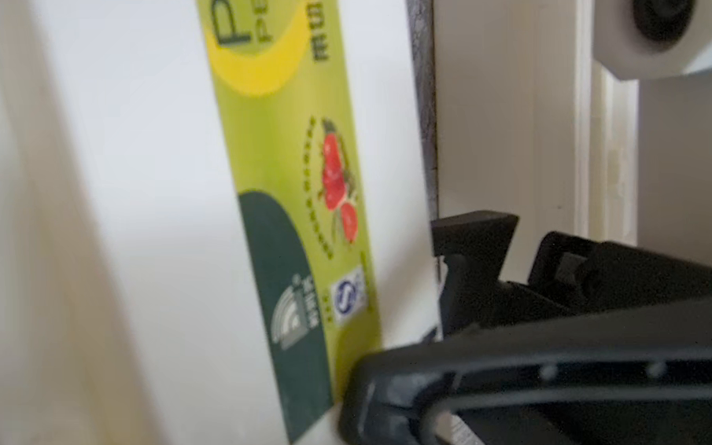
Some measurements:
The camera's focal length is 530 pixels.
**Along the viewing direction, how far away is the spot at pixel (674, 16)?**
about 12.8 cm

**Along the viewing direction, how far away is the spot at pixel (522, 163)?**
about 31.4 cm

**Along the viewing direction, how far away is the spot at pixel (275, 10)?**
about 7.6 cm

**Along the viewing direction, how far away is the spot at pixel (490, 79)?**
about 31.5 cm

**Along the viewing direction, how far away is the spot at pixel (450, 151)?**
about 33.6 cm

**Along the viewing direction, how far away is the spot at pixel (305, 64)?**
about 8.2 cm

